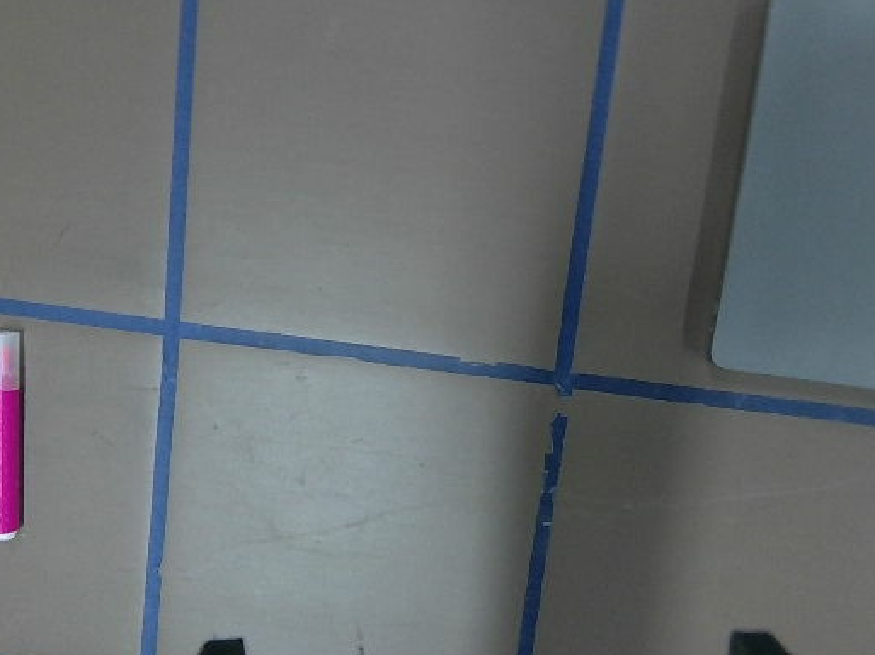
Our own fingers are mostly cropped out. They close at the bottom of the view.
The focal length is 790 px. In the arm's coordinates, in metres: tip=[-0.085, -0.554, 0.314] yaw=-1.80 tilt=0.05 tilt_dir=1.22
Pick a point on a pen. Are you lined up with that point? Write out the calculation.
Pen: pixel (5, 424)
Spot straight below the gripper: (471, 406)
Gap right in the picture ~ -0.290 m
Gap up in the picture ~ -0.009 m
Picture right, in the arm's axes = (cos(yaw), sin(yaw)) = (cos(-1.80), sin(-1.80)) = (-0.227, -0.974)
Picture up, in the arm's axes = (-sin(yaw), cos(yaw)) = (0.974, -0.227)
Move = gap right * picture right + gap up * picture up = -0.290 * (-0.227, -0.974) + (-0.009) * (0.974, -0.227) = (0.057, 0.285) m
Goal = tip + move = (-0.085, -0.554) + (0.057, 0.285) = (-0.028, -0.269) m
Distance to move = sqrt(0.057**2 + 0.285**2) = 0.291 m
Lined up (within 0.02 m)? 0.291 >= 0.02, so no
